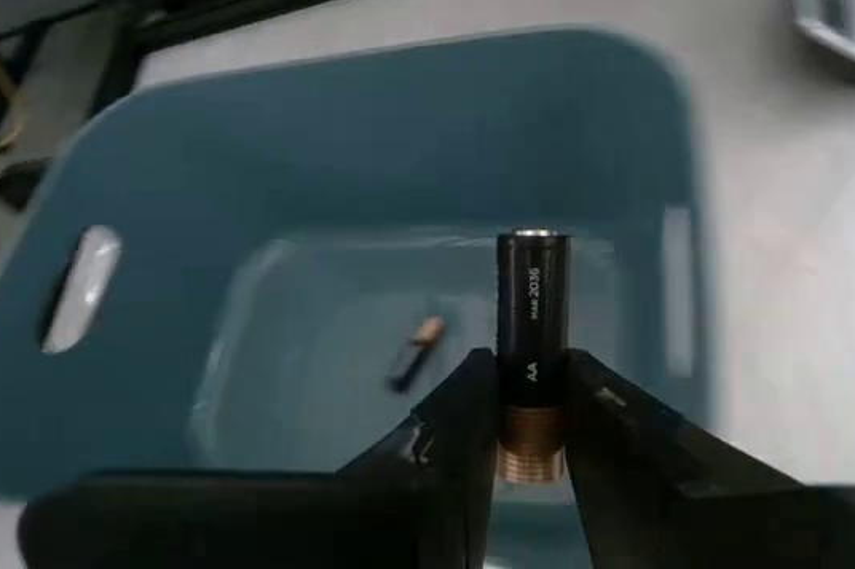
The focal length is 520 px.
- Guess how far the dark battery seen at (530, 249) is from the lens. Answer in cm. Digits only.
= 9.1
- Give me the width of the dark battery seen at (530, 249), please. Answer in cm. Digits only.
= 1.2
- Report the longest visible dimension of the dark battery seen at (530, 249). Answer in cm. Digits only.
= 3.2
